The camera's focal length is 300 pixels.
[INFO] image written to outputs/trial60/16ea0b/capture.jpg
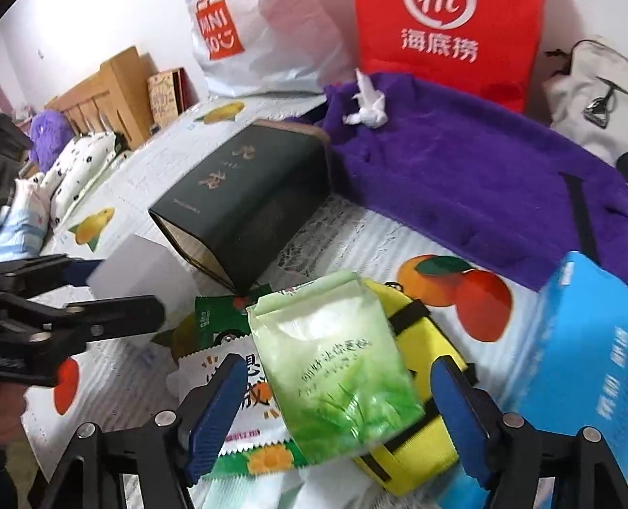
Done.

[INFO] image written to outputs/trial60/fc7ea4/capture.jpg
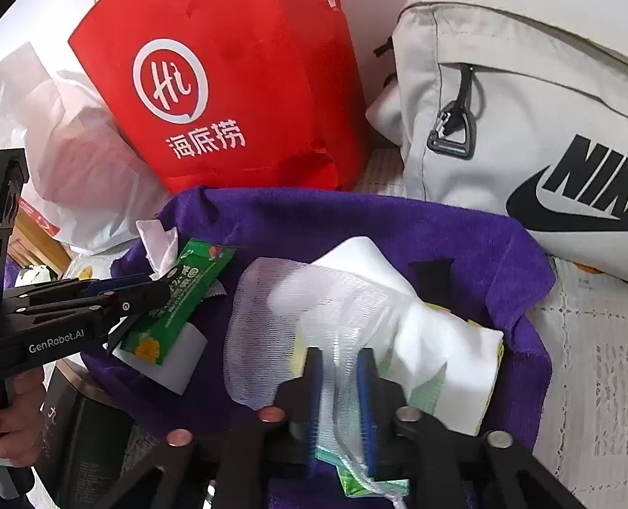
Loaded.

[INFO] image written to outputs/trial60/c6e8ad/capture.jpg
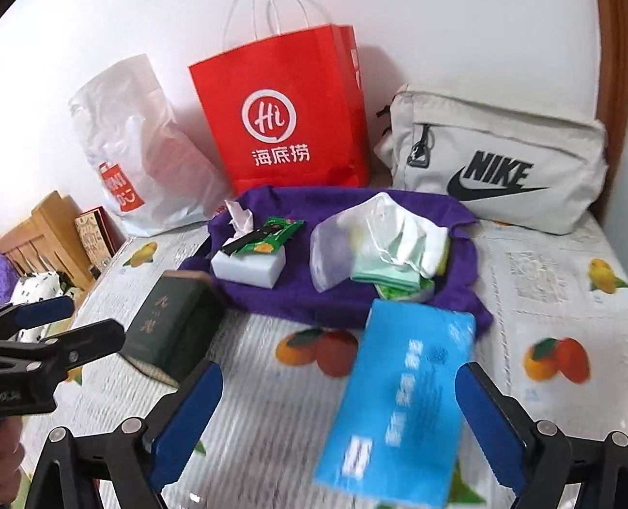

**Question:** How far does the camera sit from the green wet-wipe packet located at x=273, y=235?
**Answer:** 0.370 m.

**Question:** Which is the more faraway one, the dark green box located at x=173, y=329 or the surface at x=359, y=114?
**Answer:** The surface at x=359, y=114.

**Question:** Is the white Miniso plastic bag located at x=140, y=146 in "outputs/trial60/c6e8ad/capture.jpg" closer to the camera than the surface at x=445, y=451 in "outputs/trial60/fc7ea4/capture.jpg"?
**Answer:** Nope.

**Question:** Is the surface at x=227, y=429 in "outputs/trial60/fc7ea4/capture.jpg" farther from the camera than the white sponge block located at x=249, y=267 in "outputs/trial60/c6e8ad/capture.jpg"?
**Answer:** Nope.

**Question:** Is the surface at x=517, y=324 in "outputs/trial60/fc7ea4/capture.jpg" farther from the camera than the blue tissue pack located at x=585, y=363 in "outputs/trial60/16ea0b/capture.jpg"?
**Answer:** Yep.

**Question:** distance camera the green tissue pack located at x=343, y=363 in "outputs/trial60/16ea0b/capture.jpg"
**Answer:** 0.114 m.

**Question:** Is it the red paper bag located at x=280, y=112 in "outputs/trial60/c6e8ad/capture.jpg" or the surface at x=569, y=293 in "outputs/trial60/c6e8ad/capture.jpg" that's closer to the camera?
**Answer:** The surface at x=569, y=293 in "outputs/trial60/c6e8ad/capture.jpg".

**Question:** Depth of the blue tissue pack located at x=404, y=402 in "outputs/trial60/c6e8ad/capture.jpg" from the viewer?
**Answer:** 0.173 m.

